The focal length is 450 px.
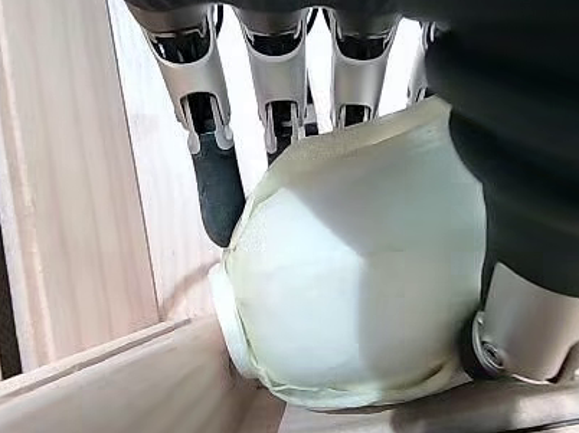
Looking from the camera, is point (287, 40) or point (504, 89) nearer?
point (504, 89)

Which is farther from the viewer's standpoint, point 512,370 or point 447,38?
point 512,370

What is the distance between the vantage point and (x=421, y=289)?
0.301 ft

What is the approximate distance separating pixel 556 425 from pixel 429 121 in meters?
0.069

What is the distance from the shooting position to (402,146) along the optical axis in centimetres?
9.9

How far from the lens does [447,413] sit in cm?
9.0

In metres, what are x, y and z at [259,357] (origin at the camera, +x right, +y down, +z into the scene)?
(-0.007, 0.032, 0.102)

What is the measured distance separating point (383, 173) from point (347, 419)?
5.5 cm

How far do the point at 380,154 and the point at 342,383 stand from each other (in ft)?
0.168

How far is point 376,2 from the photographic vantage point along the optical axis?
0.250 ft

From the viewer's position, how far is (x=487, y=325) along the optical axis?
0.284ft

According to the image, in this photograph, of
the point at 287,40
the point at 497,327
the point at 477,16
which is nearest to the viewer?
the point at 477,16

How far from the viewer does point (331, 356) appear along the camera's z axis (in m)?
0.096

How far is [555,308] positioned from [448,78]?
4.3cm

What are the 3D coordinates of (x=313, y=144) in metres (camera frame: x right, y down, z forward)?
(0.006, -0.018, 0.113)

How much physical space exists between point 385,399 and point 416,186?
0.046 metres

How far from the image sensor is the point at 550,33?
4.9 centimetres

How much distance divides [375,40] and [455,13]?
0.201 ft

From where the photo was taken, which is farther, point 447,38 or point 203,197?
point 203,197

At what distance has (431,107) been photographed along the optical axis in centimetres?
10.3

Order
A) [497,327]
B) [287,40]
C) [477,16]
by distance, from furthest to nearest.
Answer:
[287,40]
[497,327]
[477,16]

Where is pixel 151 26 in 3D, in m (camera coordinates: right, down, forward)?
(-0.028, -0.039, 0.100)

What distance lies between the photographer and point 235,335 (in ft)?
0.350
